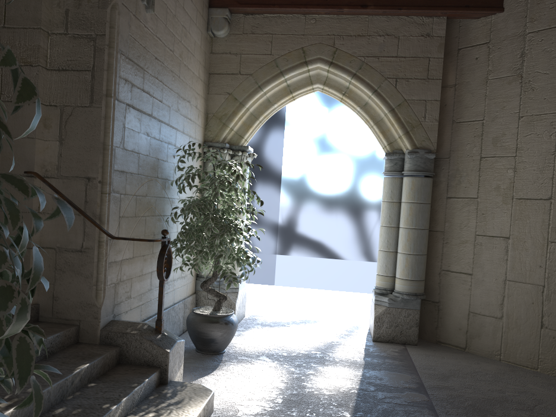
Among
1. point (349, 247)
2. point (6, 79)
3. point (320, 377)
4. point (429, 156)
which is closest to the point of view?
point (6, 79)

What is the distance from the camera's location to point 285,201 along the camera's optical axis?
678 cm

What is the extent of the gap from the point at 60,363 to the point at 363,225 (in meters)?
4.67

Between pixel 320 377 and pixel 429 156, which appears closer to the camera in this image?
pixel 320 377

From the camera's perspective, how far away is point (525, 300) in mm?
4250

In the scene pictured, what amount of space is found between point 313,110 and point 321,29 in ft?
6.27

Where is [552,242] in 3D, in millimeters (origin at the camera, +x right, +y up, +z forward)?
(2132, -269, 4121)

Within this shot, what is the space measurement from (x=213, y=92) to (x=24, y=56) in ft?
7.28

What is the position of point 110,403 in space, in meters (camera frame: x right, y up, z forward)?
(-0.76, -0.89, 2.35)

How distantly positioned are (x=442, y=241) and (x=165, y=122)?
107 inches

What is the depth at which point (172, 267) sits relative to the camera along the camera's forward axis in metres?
4.24

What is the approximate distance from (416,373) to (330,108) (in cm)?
382

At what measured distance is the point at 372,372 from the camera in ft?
12.5

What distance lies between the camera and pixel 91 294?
117 inches

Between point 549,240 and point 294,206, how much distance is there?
3.26 meters

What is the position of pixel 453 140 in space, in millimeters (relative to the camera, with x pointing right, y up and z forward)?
(1597, 621, 4863)

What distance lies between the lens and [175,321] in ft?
14.3

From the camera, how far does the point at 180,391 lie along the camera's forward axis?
9.24 ft

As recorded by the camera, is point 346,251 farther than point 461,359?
Yes

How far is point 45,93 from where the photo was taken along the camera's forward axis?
299 cm

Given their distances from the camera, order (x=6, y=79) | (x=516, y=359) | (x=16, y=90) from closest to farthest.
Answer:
(x=16, y=90)
(x=6, y=79)
(x=516, y=359)

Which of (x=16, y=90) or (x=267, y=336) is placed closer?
(x=16, y=90)

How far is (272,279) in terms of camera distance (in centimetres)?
1106
